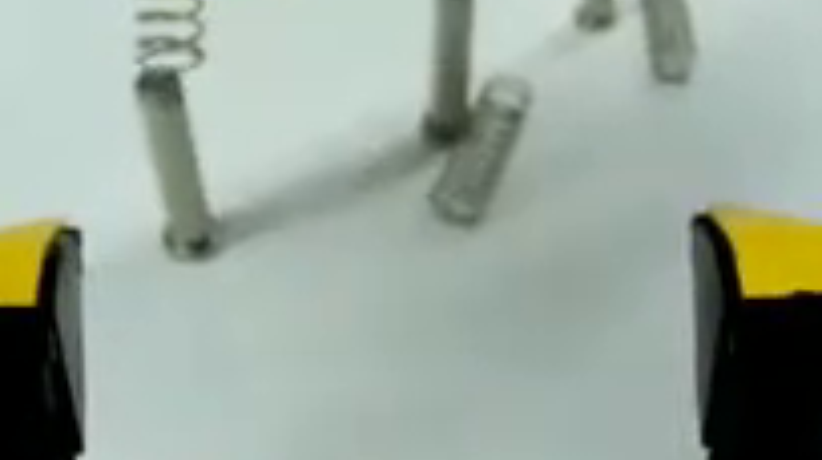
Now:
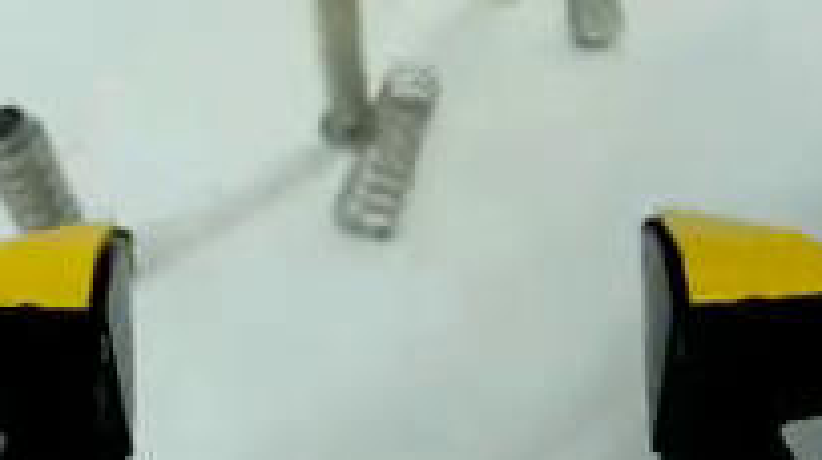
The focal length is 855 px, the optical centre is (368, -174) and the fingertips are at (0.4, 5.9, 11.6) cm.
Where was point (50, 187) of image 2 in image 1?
[187, 144]
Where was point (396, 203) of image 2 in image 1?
[485, 196]
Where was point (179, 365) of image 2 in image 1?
[270, 335]
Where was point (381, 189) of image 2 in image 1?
[471, 183]
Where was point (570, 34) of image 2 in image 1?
[650, 66]
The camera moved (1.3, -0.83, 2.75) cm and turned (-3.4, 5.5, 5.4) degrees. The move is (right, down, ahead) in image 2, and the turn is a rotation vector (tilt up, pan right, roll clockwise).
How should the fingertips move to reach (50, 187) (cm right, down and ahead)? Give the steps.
Match in image 1: (187, 144)
Lens distortion: too large to triangulate
Depth by eye ≈ 16.0 cm
Right of the camera ≈ -6.7 cm
Down from the camera ≈ 7.6 cm
Offset = (right, down, depth) - fingertips = (-6.7, 7.6, 16.0) - (0.4, 5.9, 11.6) = (-7.1, 1.7, 4.4) cm
Between the fingers? no
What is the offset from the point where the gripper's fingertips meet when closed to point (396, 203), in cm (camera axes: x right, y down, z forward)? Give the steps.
Match in image 1: (485, 196)
Lens distortion: significant, but it mostly cancels in the depth
With the camera's turn undone = (485, 196) rotated by (3.4, -5.5, -5.4) degrees = (431, 126)
Disparity in y = 126 - 203 = -77 px
Pixels from centre = 126 - (-174) = 300 px
Depth = (focal length * move down - pixels from centre * move ahead) / disparity = (855 * (-0.83) - 300 * 2.75) / (-77) = (-709.65 - 825) / (-77) = -1534.65 / (-77) = 19.9 cm
Right of the camera ≈ 0.7 cm
Down from the camera ≈ 9.5 cm
Offset = (right, down, depth) - fingertips = (0.7, 9.5, 19.9) - (0.4, 5.9, 11.6) = (0.3, 3.6, 8.3) cm
Between the fingers? no
